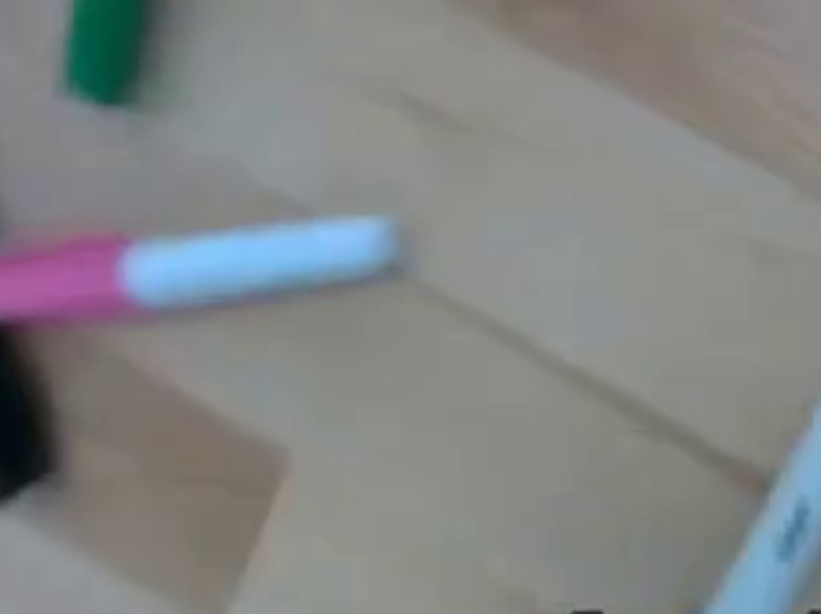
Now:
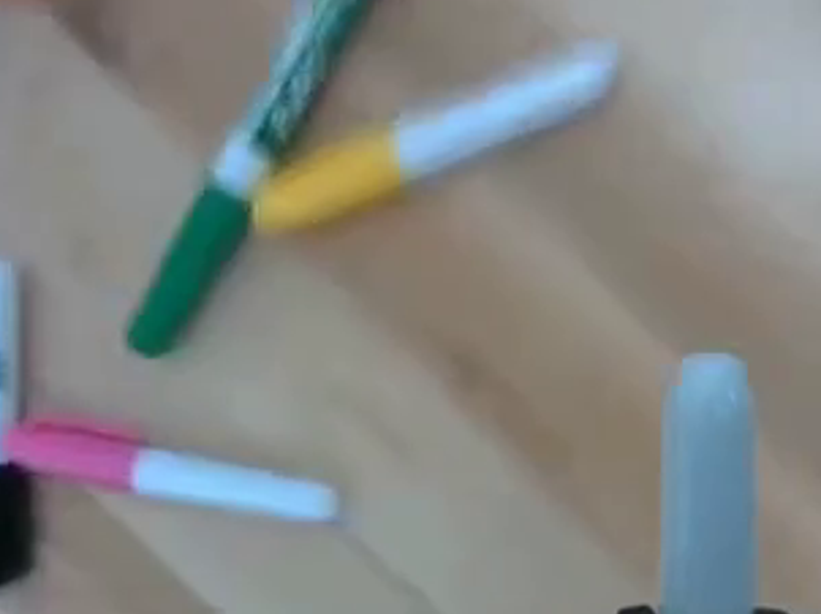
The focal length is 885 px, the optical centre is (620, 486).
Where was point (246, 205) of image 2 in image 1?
out of view
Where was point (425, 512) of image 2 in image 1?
[515, 220]
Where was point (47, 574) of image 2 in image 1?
[77, 465]
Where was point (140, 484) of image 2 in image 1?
[139, 295]
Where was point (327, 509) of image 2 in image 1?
[381, 251]
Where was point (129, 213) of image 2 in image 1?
out of view
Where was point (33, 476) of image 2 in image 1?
[23, 331]
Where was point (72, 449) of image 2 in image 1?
[54, 275]
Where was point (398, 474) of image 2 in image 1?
[466, 176]
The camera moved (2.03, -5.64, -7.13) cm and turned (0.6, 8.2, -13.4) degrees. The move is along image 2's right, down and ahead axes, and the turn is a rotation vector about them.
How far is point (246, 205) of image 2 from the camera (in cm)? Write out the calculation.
In image 1: out of view, so can't triangulate
Depth by eye ≈ 20.6 cm
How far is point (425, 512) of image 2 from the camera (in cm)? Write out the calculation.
In image 1: (515, 220)
Lens distortion: small
With the camera's turn undone = (515, 220) rotated by (-0.6, -8.2, 13.4) degrees = (451, 192)
Shift in y = 192 - 512 = -320 px
Pixels from centre = 192 - 486 = -294 px
Depth = (focal length * move down - pixels from centre * move ahead) / shift = (885 * (-5.64) - (-294) * (-7.13)) / (-320) = (-4991.4 - 2096.22) / (-320) = -7087.62 / (-320) = 22.1 cm
